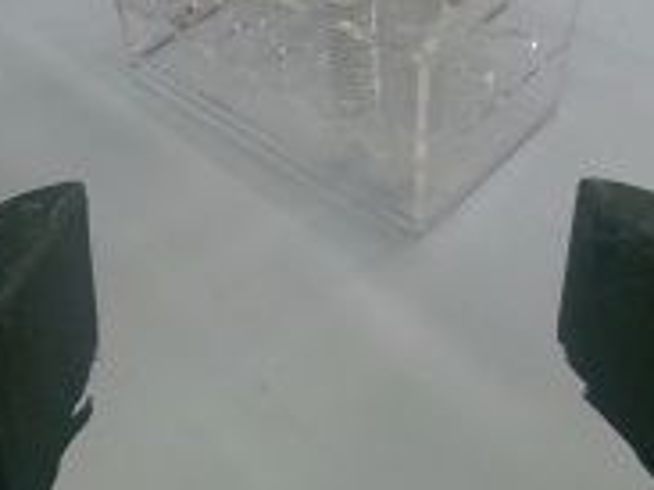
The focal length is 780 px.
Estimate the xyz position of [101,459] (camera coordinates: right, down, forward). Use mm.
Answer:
(-62, 59, 209)

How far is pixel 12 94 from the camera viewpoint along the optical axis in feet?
1.032

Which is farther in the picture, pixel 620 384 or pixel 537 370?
pixel 537 370

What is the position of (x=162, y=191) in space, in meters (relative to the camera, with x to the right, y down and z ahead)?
(-0.059, -0.019, 0.274)

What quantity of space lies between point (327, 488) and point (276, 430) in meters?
0.021

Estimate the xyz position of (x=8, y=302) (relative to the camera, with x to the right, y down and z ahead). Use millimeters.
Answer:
(-31, 6, 73)

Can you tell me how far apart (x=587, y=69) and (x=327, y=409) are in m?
0.174

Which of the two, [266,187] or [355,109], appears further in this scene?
[266,187]

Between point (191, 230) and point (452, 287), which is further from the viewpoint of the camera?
point (191, 230)

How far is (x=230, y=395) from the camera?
220mm

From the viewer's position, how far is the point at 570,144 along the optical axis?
0.914ft

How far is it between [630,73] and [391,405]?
0.169m

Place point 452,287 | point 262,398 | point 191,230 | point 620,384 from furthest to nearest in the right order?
1. point 191,230
2. point 452,287
3. point 262,398
4. point 620,384

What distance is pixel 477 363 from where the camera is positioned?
0.735 feet

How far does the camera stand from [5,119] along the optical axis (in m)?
0.305

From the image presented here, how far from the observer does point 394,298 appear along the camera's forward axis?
240 mm

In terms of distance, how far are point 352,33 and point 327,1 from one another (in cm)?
1.2

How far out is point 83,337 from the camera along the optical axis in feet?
0.309

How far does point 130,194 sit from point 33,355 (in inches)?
7.95

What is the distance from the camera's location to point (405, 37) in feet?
0.685

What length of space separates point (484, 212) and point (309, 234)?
5.8cm

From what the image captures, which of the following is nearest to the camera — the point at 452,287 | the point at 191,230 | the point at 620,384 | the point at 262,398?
the point at 620,384

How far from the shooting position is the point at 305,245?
256 mm
